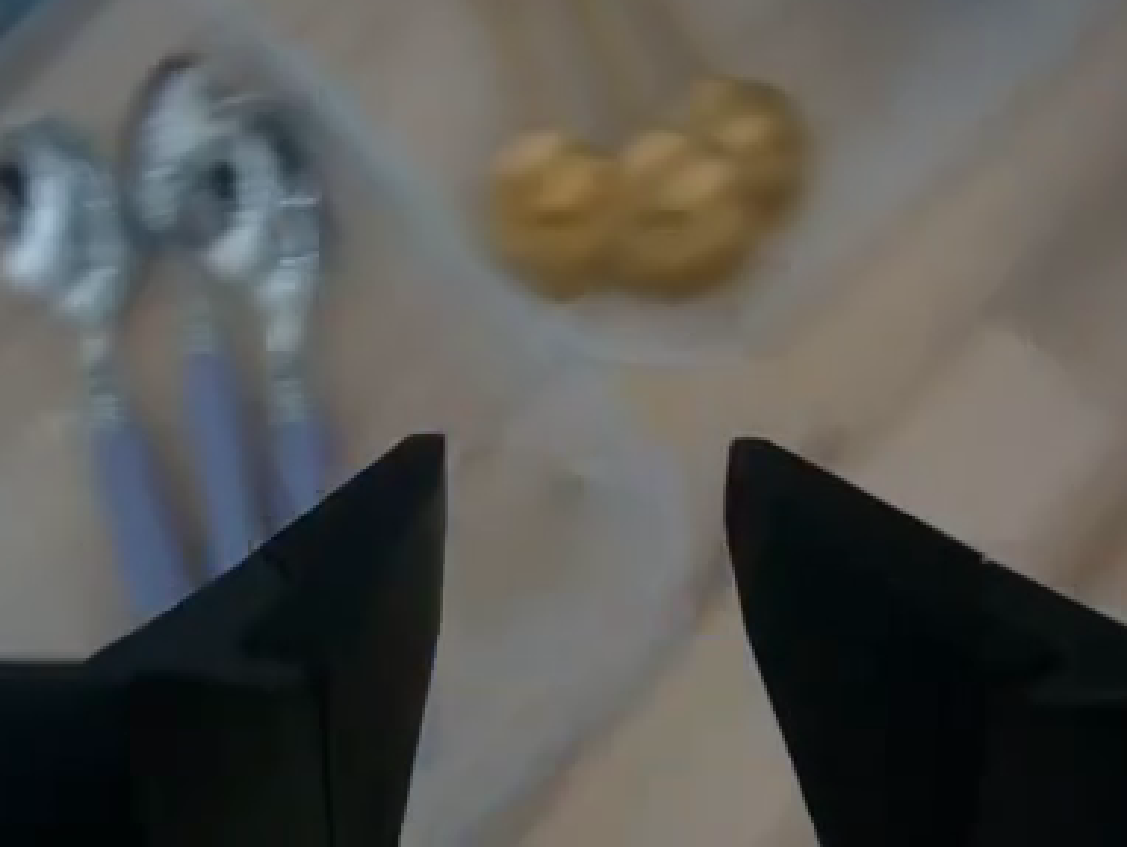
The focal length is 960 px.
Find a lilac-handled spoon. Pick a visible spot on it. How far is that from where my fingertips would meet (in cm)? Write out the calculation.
Where the fingertips would meet: at (601, 492), depth: about 11.0 cm
Lilac-handled spoon: at (66, 267), depth: about 24.8 cm
Ahead = object depth - fingertip depth = 24.8 - 11.0 = 13.8 cm
Right of the fingertips: about -12.6 cm
Down from the fingertips: about -3.4 cm
Total distance = sqrt(ahead^2 + right^2 + down^2) = sqrt(13.8^2 + (-12.6)^2 + (-3.4)^2) = 19.0 cm
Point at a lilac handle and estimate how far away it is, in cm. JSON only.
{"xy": [157, 571], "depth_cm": 23.3}
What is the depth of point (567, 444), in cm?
24.0
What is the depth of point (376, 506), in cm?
8.5
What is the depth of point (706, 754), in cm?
22.9
